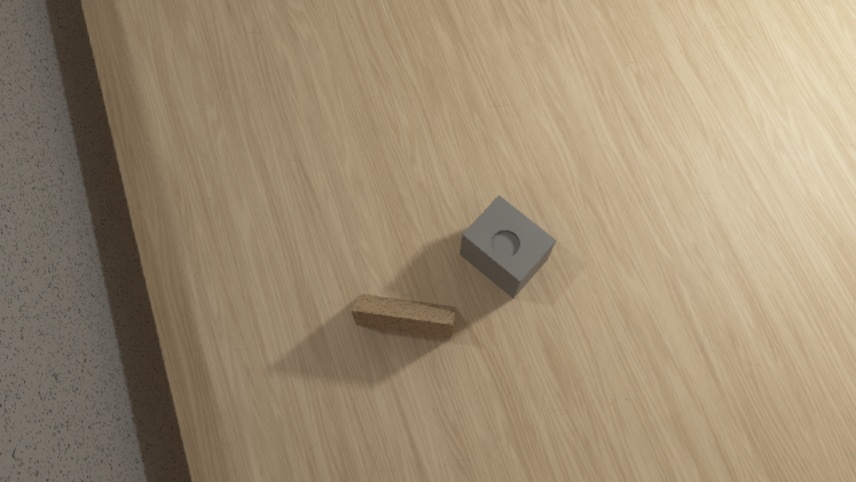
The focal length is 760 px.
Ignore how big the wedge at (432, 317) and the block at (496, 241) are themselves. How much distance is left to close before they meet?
Roughly 0.057 metres.

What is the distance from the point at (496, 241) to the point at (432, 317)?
Roughly 0.122 metres.

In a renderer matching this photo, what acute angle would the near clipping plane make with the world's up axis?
Roughly 70 deg.

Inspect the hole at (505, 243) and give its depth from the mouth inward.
Roughly 0.006 metres.

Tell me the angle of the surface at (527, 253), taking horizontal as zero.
Roughly 1 deg.

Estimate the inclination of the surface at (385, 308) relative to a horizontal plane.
Roughly 59 deg.

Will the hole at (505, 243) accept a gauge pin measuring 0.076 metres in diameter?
Nope.

